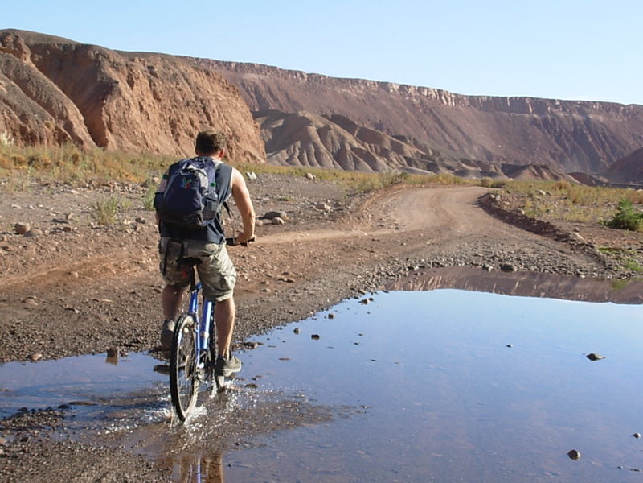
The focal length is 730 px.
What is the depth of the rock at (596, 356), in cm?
694.5
